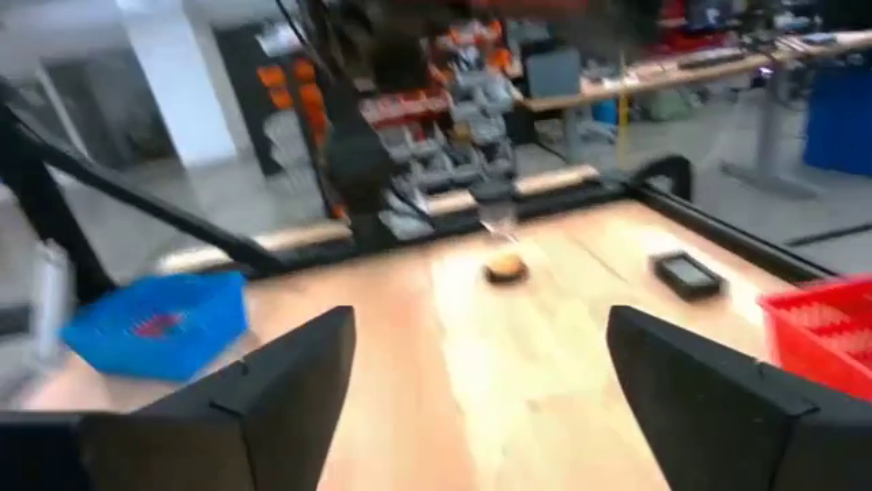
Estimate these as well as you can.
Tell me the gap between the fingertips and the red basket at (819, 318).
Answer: ~29.0 cm
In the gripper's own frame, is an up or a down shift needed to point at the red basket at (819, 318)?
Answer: down
